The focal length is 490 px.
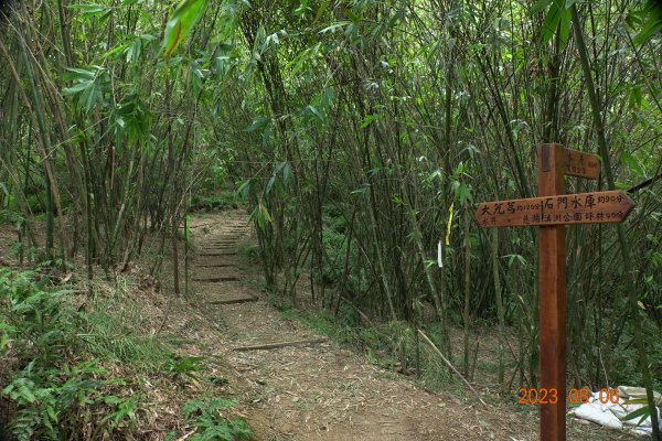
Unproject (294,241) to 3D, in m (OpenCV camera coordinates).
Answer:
(-0.43, 0.25, 5.80)

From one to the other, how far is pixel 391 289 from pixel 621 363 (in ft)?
7.00

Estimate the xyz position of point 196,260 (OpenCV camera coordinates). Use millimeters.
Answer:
(-1847, 555, 6793)

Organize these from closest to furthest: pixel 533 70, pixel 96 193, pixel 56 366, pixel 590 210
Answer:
1. pixel 590 210
2. pixel 56 366
3. pixel 533 70
4. pixel 96 193

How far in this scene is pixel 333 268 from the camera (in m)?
5.82

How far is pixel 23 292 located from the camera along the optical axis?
8.14 ft

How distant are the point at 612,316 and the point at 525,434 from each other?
1.64 meters

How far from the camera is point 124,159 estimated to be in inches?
156

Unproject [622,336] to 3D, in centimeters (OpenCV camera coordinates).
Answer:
(345, 138, 584)

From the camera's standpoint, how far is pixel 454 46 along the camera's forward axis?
2973 millimetres

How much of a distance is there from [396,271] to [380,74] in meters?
1.85

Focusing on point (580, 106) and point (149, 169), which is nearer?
point (580, 106)

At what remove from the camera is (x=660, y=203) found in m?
3.45

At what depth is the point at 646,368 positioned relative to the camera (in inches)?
83.3

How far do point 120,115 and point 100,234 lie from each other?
183cm

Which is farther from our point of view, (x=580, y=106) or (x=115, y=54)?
(x=580, y=106)

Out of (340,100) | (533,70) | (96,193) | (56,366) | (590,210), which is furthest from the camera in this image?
(340,100)

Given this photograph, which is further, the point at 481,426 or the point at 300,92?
the point at 300,92

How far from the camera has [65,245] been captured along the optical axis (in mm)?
3055

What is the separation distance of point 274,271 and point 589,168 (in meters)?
4.23

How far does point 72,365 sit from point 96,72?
1.40m

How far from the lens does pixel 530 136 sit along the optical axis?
10.8 ft

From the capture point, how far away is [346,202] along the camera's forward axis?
5.29 metres
